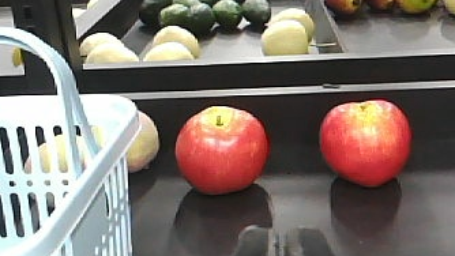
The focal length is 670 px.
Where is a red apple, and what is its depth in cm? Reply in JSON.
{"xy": [367, 134], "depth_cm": 68.2}
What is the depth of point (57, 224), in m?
0.390
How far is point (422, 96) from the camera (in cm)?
79.5
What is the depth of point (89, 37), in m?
1.039
